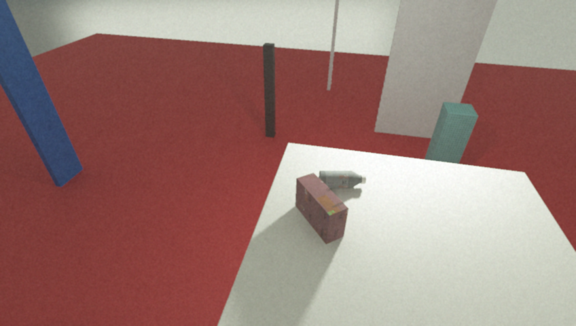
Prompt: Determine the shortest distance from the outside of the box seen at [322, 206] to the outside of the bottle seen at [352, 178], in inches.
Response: 1.8 inches.

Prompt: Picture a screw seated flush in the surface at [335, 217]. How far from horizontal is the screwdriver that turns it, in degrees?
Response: 1 degree.

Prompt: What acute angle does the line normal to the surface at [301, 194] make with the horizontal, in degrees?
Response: 0 degrees.

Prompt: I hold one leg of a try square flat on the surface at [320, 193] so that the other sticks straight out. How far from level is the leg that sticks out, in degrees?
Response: 90 degrees.

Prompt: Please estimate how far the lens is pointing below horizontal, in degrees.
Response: 36 degrees.

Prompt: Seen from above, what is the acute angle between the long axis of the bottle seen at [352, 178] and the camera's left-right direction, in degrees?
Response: 2 degrees.

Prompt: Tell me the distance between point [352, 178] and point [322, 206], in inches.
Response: 8.6 inches.

